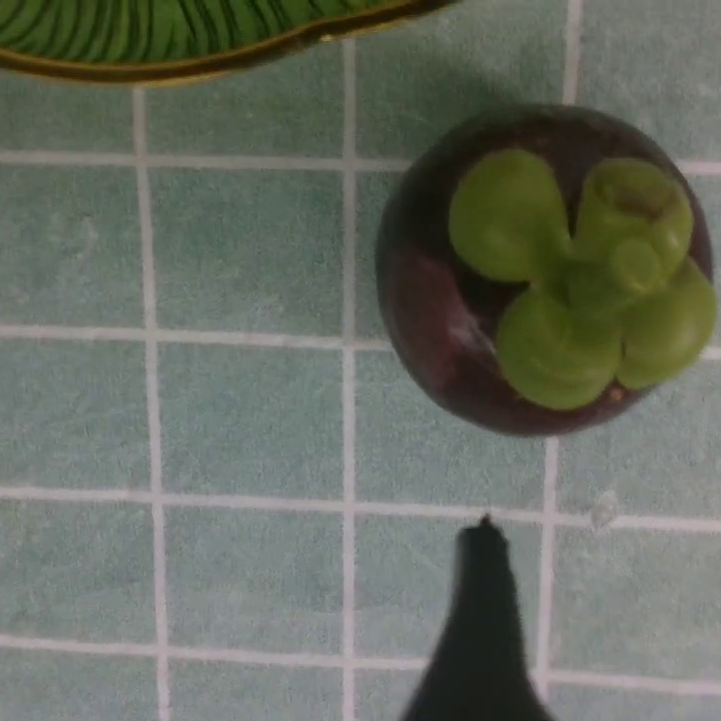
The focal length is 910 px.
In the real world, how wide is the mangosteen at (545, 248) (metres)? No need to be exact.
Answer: around 0.06 metres
